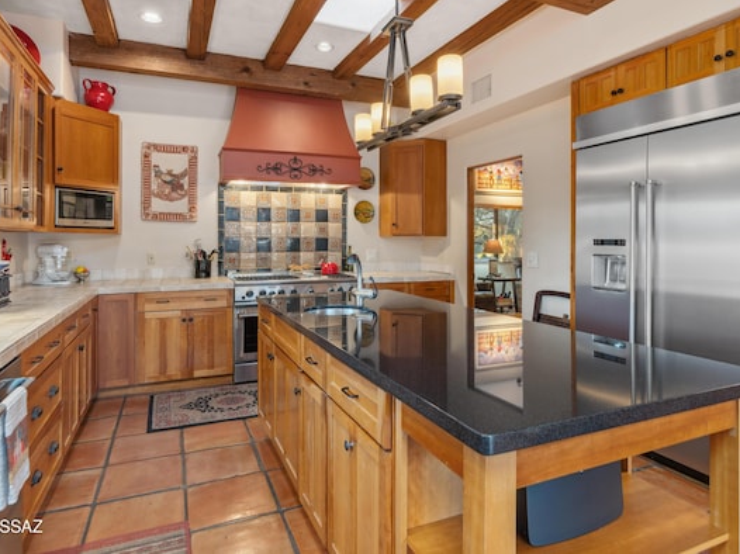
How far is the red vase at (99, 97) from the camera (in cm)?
396.6
